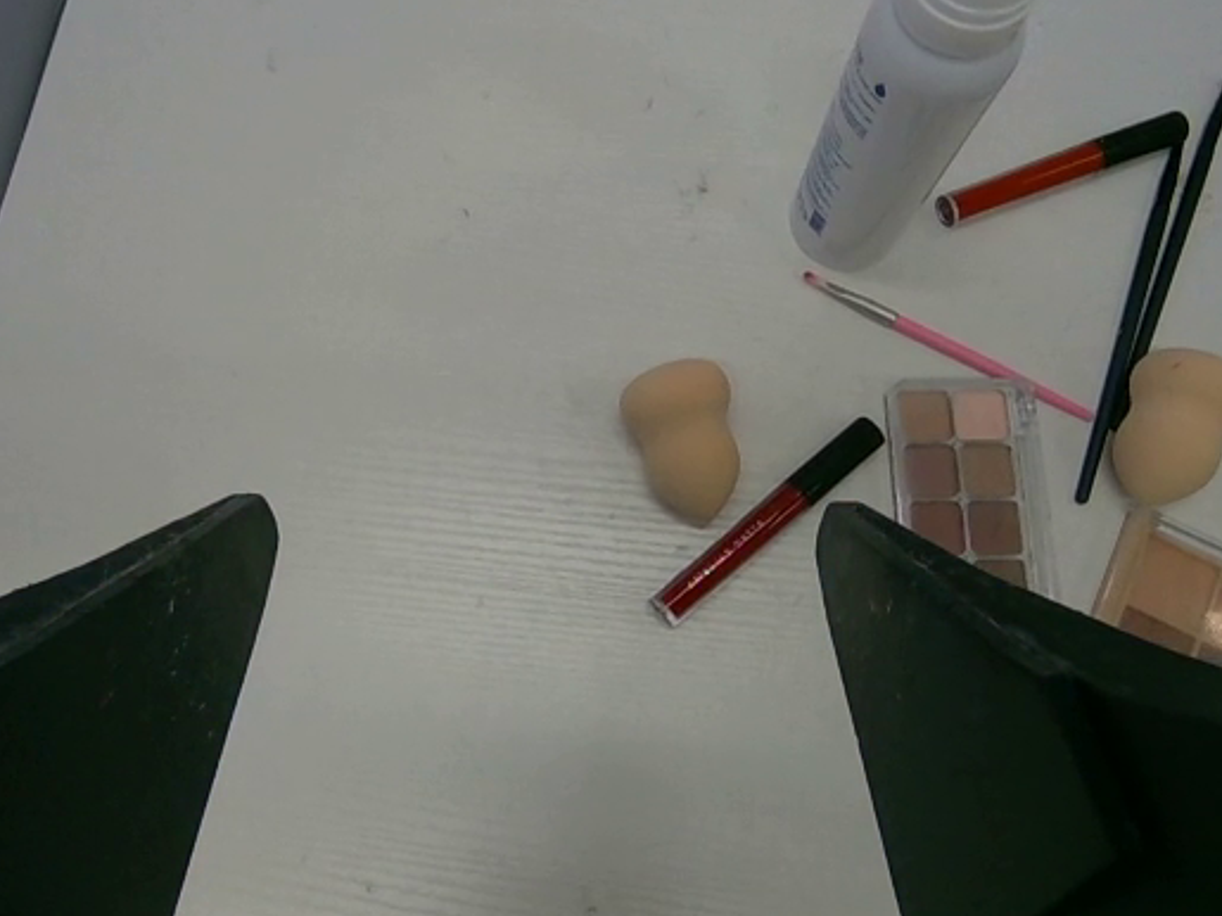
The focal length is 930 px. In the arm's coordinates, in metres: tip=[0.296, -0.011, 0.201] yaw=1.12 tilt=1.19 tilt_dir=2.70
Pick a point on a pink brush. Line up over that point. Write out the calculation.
Pink brush: at (945, 342)
Where the gripper would land: (572, 620)
Gap right in the picture: about 0.142 m
Gap up in the picture: about 0.102 m
Picture right, in the arm's axes = (cos(yaw), sin(yaw)) = (cos(1.12), sin(1.12)) = (0.436, 0.900)
Picture up, in the arm's axes = (-sin(yaw), cos(yaw)) = (-0.900, 0.436)
Move = gap right * picture right + gap up * picture up = 0.142 * (0.436, 0.900) + 0.102 * (-0.900, 0.436) = (-0.030, 0.172) m
New position = tip + move = (0.296, -0.011) + (-0.030, 0.172) = (0.266, 0.161) m
Distance to move = sqrt((-0.030)^2 + 0.172^2) = 0.175 m
Lined up to begin with (within 0.02 m)? 0.175 >= 0.02, so no
